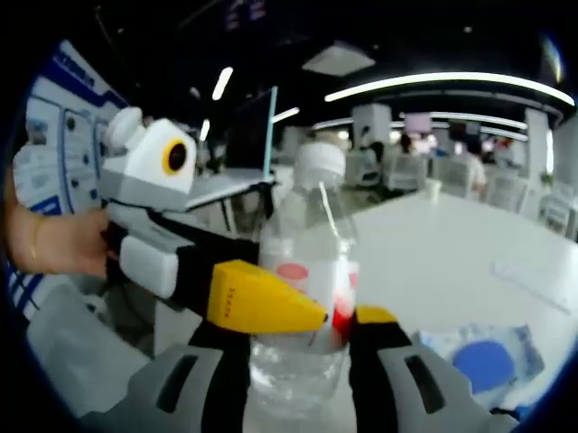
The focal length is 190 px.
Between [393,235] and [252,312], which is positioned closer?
[252,312]

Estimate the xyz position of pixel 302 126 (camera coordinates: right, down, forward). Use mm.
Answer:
(181, -2722, 5123)

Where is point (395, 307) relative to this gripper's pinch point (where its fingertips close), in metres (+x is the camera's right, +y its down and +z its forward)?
(0.132, 0.071, 0.106)

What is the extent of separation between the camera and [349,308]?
0.081 metres

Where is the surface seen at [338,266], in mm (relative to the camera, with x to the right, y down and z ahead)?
(17, 19, 78)

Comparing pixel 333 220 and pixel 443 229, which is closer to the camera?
pixel 333 220

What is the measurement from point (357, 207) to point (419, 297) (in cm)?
285.6

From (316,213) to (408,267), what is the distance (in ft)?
1.039

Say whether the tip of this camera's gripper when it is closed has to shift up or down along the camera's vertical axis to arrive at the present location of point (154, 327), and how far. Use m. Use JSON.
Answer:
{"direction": "down", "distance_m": 0.118}

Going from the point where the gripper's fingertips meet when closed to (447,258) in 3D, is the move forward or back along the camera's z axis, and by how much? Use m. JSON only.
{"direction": "forward", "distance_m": 0.182}

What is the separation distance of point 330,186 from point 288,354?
0.083 meters

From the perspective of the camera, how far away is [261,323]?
6.4cm

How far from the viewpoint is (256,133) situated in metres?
0.472

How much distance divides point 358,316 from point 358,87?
16.485 ft

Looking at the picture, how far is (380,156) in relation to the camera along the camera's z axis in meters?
2.645

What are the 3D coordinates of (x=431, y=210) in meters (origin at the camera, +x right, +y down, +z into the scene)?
(0.482, -0.035, 0.568)

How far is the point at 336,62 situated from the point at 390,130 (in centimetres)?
311.8

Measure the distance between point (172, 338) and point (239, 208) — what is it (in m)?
2.050

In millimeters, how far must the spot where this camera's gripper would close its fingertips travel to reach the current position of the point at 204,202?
341

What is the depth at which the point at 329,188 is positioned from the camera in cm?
9.4

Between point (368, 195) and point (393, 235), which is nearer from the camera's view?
point (393, 235)

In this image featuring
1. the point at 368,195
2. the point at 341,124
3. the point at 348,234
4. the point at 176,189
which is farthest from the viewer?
the point at 341,124

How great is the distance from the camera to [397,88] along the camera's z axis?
379.7 centimetres

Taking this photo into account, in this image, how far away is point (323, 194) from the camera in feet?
0.302

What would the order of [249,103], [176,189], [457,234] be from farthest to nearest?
[249,103]
[457,234]
[176,189]

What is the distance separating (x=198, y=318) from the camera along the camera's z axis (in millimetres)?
241

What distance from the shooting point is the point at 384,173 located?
261.6 centimetres
